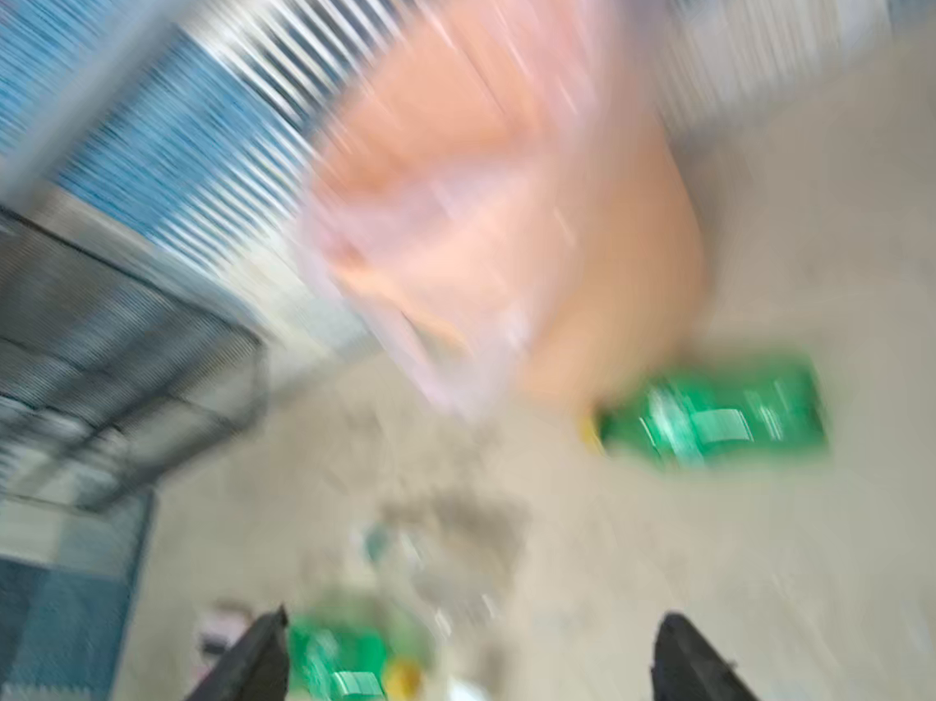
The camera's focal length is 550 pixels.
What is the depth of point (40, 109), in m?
0.46
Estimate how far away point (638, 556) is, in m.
0.41
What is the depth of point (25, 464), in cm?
80.9
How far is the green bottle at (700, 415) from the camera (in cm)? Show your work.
Real size ≈ 15.9 cm
Edge pixels: (584, 432), (818, 398)
Size in pixels = √((818 - 584)² + (432 - 398)²) = 236 px
Depth = focal length · real size / size in pixels = 550 · 15.9 / 236 = 37.1 cm
